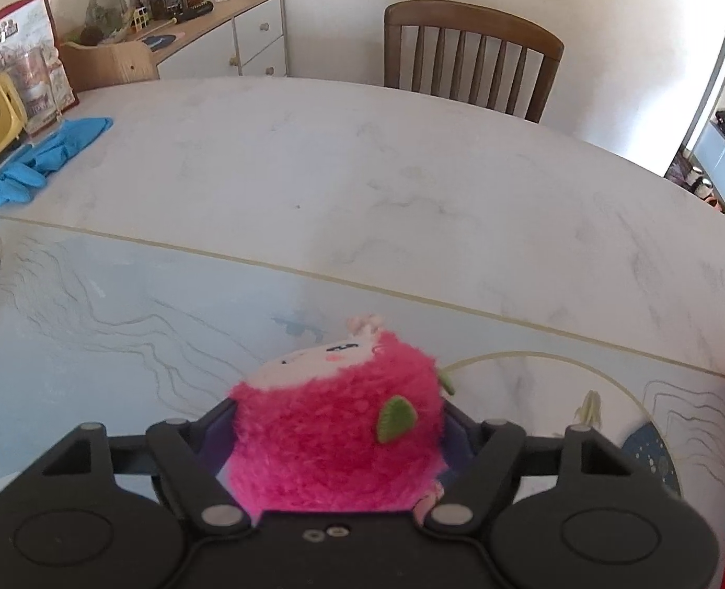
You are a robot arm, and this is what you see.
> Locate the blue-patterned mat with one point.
(x=112, y=322)
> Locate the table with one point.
(x=399, y=174)
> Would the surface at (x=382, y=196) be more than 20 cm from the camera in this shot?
Yes.
